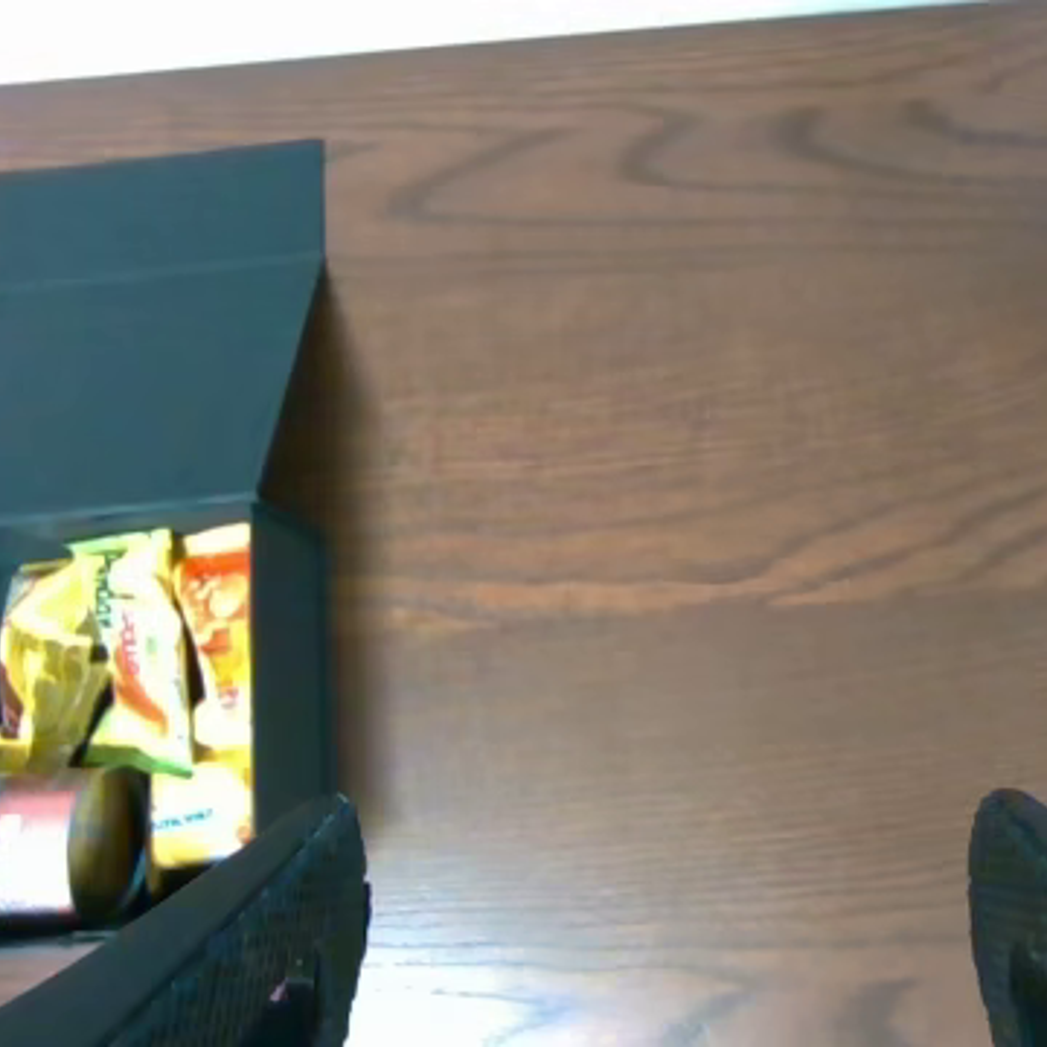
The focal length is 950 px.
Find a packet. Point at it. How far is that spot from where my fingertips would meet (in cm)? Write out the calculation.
Where the fingertips would meet: at (652, 865), depth ≈ 9.5 cm
Packet: at (53, 670), depth ≈ 43.5 cm
Forward = object depth - fingertip depth = 43.5 - 9.5 = 34.0 cm
Right of the fingertips ≈ -27.9 cm
Down from the fingertips ≈ 3.5 cm
Distance = sqrt(forward^2 + right^2 + down^2) = sqrt(34.0^2 + (-27.9)^2 + 3.5^2) = 44.1 cm
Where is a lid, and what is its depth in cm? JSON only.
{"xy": [91, 417], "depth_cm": 46.0}
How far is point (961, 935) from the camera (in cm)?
44.6
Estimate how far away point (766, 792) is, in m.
0.463
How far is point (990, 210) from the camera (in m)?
0.530
